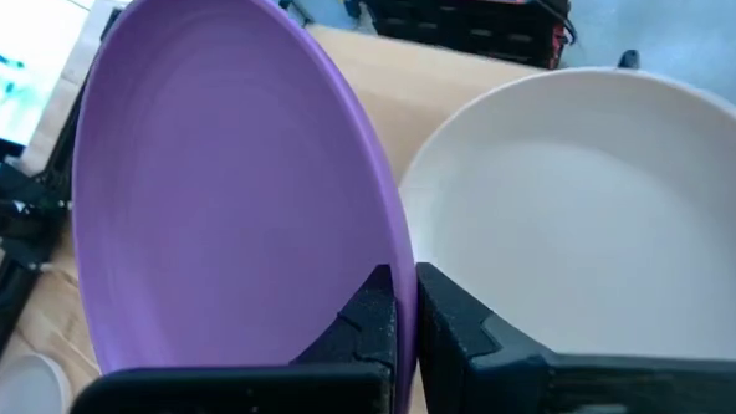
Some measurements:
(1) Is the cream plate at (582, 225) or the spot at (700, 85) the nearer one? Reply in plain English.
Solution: I'd say the cream plate at (582, 225).
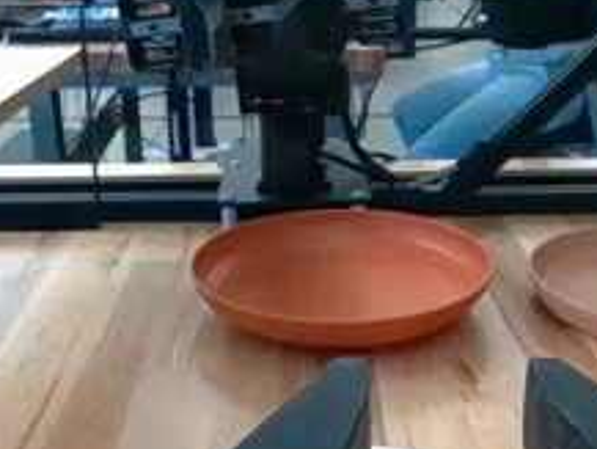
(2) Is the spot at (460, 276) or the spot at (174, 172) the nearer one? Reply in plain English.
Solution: I'd say the spot at (460, 276).
